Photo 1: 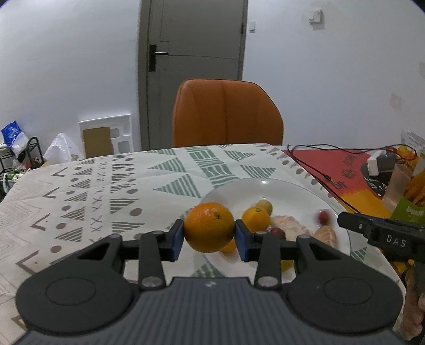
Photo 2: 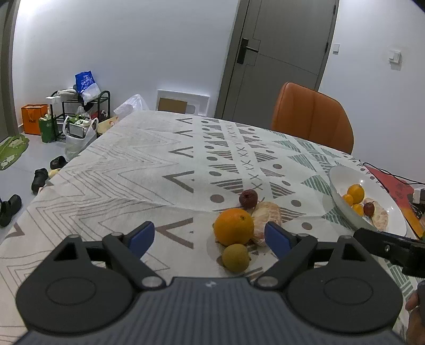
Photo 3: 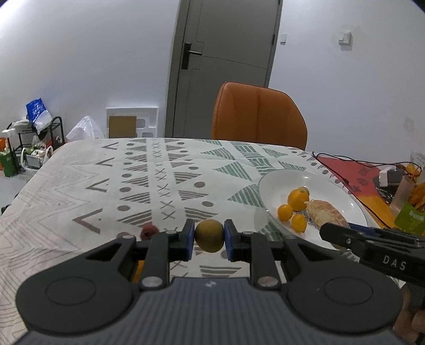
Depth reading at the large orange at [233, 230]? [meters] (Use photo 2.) Approximately 0.185 m.
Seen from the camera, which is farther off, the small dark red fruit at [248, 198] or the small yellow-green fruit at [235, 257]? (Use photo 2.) the small dark red fruit
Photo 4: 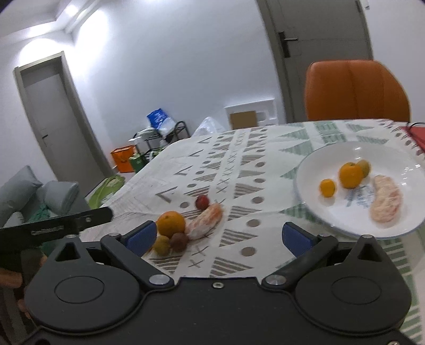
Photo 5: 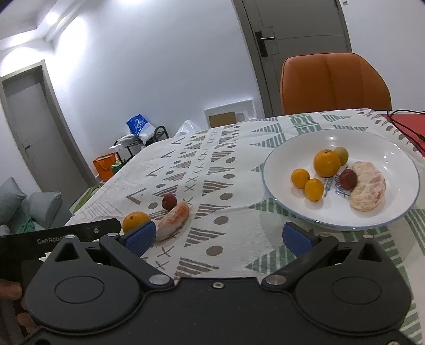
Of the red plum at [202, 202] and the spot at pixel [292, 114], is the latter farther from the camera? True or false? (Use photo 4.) True
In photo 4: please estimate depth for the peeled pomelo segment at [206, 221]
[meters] 0.262 m from the camera.
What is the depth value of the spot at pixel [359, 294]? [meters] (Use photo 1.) The camera is 0.042 m from the spot at pixel [359, 294].
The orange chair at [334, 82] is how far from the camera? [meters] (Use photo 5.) The camera is 0.621 m from the orange chair at [334, 82].
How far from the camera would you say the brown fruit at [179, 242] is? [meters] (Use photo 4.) Estimated at 0.247 m.
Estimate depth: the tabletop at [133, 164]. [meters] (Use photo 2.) 0.278 m or so.
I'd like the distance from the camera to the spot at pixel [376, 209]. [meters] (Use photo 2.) The spot at pixel [376, 209] sits about 0.279 m away.
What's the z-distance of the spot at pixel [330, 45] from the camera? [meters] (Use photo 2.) Maybe 1.252 m.
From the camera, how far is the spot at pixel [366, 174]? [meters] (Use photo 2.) Looks like 0.429 m.
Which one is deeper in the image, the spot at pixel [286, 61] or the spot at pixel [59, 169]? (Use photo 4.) The spot at pixel [59, 169] is the more distant one.
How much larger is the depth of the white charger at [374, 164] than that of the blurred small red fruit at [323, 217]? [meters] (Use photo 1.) Looks like 0.184 m.
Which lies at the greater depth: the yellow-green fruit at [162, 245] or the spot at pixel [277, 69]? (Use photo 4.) My answer is the spot at pixel [277, 69].
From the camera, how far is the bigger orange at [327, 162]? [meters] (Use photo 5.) 0.229 m or so.
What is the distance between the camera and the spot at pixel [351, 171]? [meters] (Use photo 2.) 0.351 m, roughly.
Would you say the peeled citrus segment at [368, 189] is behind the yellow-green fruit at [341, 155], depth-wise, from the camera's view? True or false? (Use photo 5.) False
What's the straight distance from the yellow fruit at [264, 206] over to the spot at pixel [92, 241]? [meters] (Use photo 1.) I get 0.241 m.
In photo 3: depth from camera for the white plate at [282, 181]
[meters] Depth: 0.347 m.
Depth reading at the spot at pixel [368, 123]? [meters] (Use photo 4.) 0.391 m.
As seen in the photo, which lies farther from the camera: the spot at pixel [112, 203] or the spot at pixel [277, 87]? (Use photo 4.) The spot at pixel [277, 87] is more distant.
